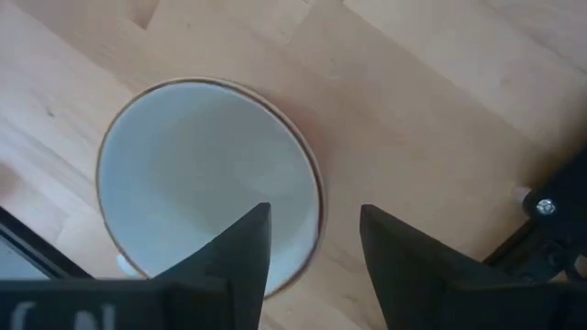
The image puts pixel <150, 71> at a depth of 23.1 centimetres.
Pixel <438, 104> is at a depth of 19.1 centimetres.
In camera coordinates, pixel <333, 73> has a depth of 20.1 centimetres.
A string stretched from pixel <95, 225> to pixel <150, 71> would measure 15.5 centimetres.
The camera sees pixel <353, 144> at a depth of 20.8 centimetres.
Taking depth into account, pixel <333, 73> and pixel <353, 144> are 5.0 centimetres apart.
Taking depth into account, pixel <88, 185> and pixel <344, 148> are 23.1 centimetres apart.
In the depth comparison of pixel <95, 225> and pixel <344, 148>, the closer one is pixel <344, 148>.
